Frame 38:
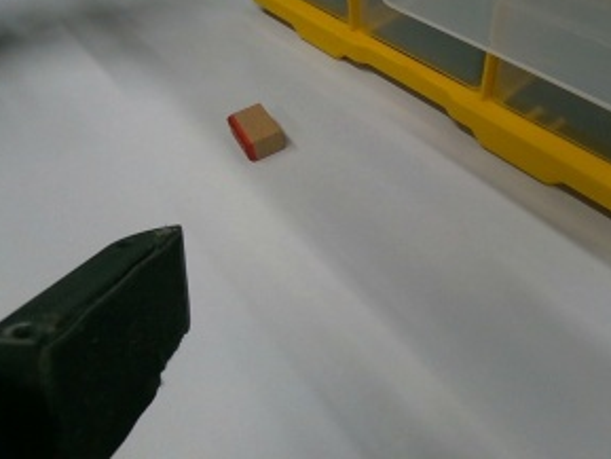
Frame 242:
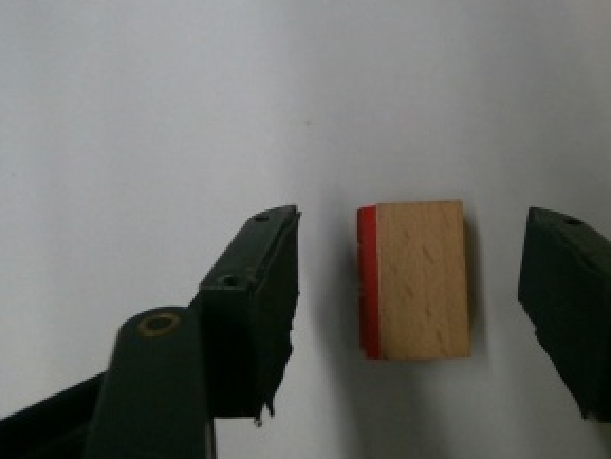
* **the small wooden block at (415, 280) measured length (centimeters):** 3.6
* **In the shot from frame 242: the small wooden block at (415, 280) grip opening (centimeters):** 2.4
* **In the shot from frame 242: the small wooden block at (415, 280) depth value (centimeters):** 10.5
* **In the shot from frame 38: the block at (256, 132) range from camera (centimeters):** 29.1
